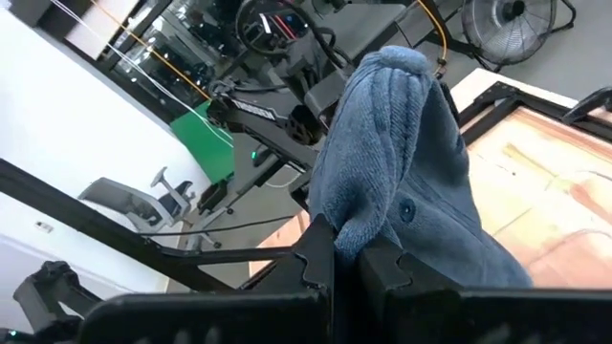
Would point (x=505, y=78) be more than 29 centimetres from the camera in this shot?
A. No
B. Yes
B.

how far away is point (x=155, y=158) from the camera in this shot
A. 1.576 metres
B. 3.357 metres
B.

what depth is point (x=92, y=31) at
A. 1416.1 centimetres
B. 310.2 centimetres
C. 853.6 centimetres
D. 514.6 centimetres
B.

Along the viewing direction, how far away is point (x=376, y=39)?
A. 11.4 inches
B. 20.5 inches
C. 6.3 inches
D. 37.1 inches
D.

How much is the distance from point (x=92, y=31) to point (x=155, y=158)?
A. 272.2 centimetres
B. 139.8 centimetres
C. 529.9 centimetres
B.

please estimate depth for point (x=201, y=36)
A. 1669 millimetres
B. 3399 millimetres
B.

